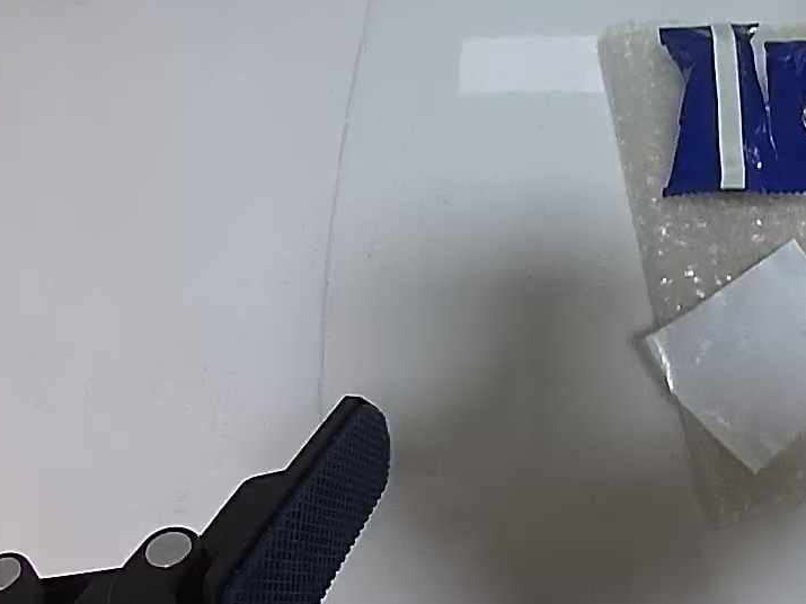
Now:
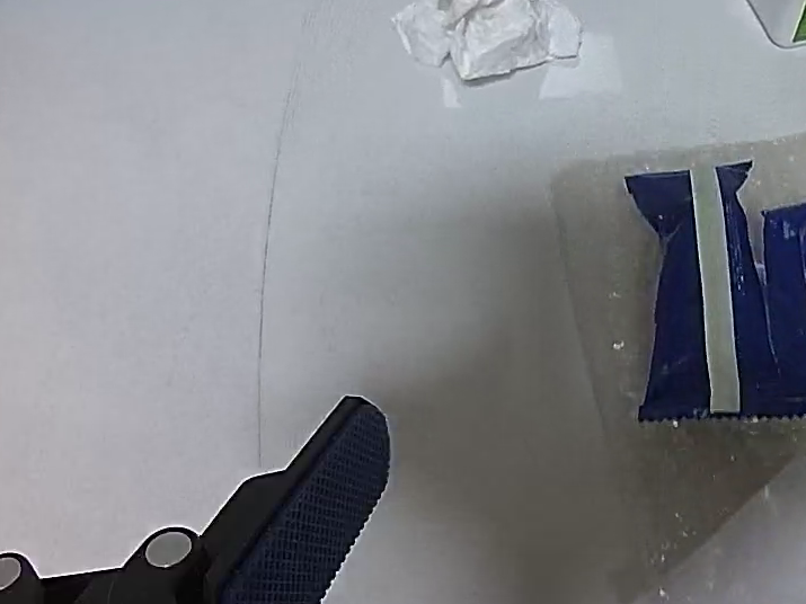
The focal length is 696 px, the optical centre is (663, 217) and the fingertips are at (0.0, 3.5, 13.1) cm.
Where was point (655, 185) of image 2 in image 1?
[683, 34]
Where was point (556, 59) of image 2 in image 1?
out of view
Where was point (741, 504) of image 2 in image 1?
[743, 271]
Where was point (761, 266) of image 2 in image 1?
[764, 83]
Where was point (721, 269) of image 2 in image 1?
[733, 90]
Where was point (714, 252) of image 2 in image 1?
[728, 79]
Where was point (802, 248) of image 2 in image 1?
[796, 71]
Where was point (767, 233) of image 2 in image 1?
[769, 60]
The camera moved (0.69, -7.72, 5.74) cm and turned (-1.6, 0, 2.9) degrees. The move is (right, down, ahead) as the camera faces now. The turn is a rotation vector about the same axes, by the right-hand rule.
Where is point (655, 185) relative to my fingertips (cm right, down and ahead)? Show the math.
Same point in image 1: (683, 34)
Lens distortion: small
With the camera's turn undone = (683, 34) rotated by (1.6, 0, -2.9) degrees = (673, 12)
Shift in y = 12 - 185 = -173 px
Pixels from centre = 12 - 217 = -205 px
Depth = (focal length * move down - pixels from centre * move ahead) / shift = (696 * (-7.72) - (-205) * 5.74) / (-173) = (-5373.12 - (-1176.7)) / (-173) = -4196.42 / (-173) = 24.3 cm
Right of the camera = (x - centre x) * depth / focal length = (655 - 663) * 24.3 / 696 = -0.3 cm
Down from the camera = (y - centre y) * depth / focal length = (185 - 217) * 24.3 / 696 = -1.1 cm
Offset = (right, down, depth) - fingertips = (-0.3, -1.1, 24.3) - (0.0, 3.5, 13.1) = (-0.3, -4.6, 11.2) cm
Between the fingers? no
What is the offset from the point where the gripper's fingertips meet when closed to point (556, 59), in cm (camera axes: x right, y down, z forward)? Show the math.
Same point in image 1: out of view, so can't triangulate
Estimated depth ≈ 29.3 cm
Right of the camera ≈ -4.6 cm
Down from the camera ≈ -6.9 cm
Offset = (right, down, depth) - fingertips = (-4.6, -6.9, 29.3) - (0.0, 3.5, 13.1) = (-4.6, -10.4, 16.2) cm
Between the fingers? no
